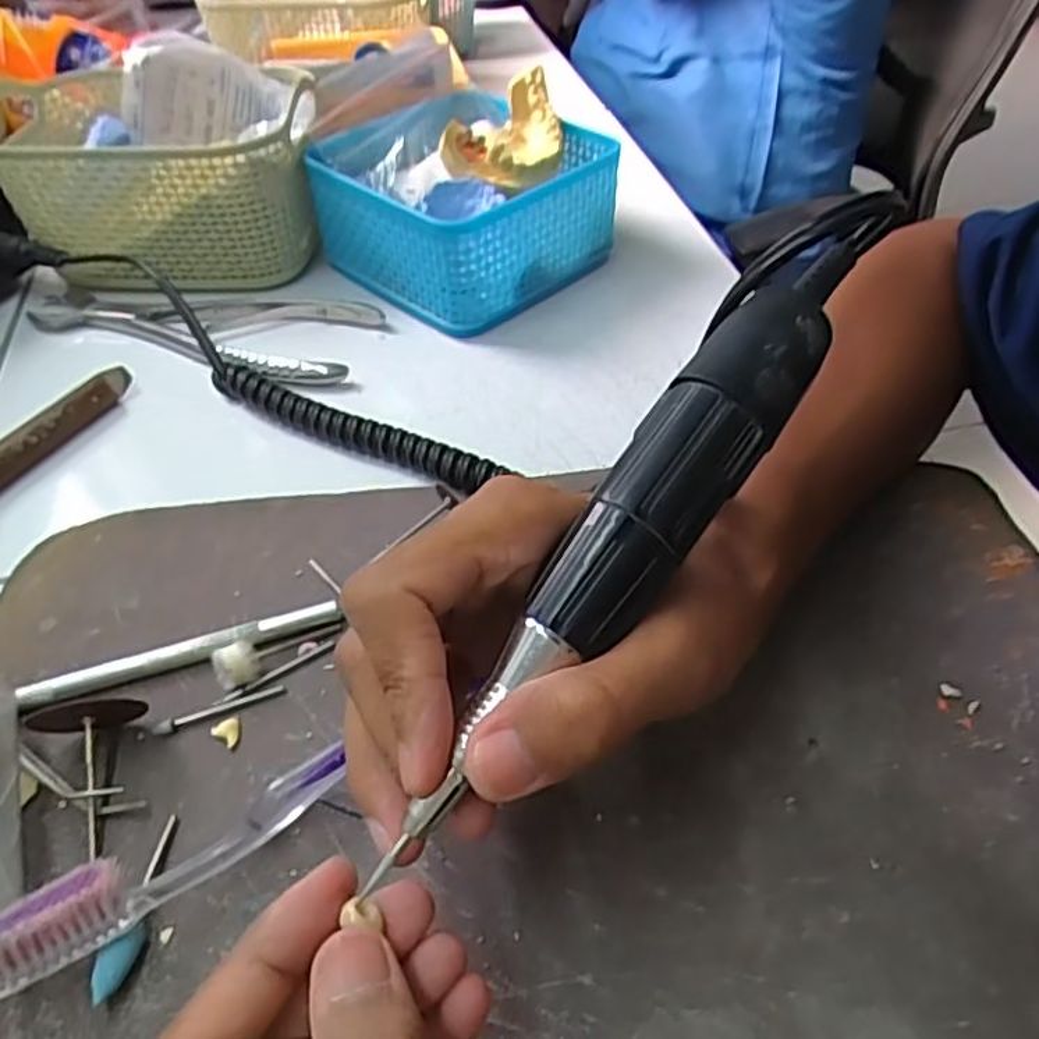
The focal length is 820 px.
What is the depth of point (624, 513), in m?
0.183
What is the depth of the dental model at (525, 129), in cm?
45.4
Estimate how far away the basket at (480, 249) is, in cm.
46.0
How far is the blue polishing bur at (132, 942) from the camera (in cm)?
22.5
